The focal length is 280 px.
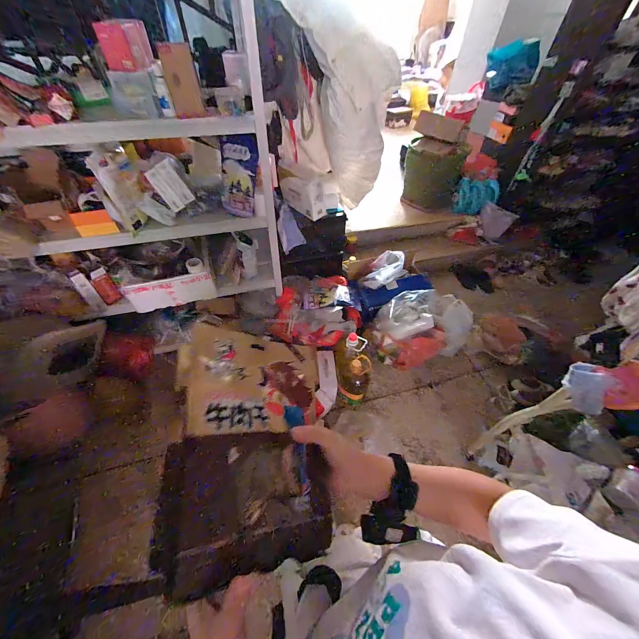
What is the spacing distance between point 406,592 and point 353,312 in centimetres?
143.2

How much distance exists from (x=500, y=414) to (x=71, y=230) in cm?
234.7

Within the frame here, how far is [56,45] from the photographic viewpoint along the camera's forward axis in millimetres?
1136

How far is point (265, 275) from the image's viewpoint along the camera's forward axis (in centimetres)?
156.9

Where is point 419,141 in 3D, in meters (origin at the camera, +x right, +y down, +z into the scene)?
(0.872, -1.548, 2.416)

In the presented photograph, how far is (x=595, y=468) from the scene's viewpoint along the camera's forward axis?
1.054 metres

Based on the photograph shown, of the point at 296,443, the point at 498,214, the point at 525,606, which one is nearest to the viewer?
the point at 525,606

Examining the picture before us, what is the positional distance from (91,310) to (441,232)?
253.0 cm

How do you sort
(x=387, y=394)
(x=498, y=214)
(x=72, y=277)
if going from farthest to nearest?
(x=498, y=214) > (x=387, y=394) > (x=72, y=277)

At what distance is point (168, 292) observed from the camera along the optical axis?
1423 millimetres

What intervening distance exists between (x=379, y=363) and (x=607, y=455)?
1.004 meters

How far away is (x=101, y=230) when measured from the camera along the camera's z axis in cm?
128.7

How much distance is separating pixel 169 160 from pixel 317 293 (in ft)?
3.171

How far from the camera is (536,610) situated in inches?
6.60

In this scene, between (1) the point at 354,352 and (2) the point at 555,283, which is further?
(2) the point at 555,283

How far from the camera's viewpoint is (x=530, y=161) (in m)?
2.158

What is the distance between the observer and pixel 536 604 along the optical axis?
0.170m

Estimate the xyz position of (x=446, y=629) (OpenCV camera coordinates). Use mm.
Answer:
(85, 209, 186)

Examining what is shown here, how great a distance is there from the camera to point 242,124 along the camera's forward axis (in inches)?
40.89

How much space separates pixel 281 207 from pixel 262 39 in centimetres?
67.0

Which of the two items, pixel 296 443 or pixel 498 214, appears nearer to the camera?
pixel 296 443

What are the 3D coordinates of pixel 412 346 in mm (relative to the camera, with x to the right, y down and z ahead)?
(545, 156, 1623)
